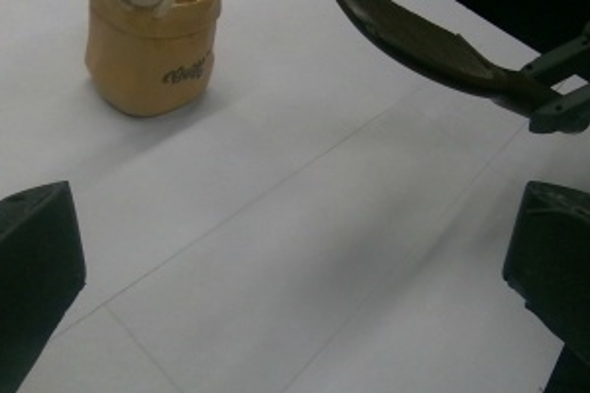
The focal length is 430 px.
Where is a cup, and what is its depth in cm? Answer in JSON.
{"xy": [150, 54], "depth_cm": 25.0}
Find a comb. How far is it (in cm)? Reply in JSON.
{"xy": [431, 46], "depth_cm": 18.2}
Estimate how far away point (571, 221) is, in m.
0.07
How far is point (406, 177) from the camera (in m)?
0.32
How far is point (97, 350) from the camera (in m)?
0.20
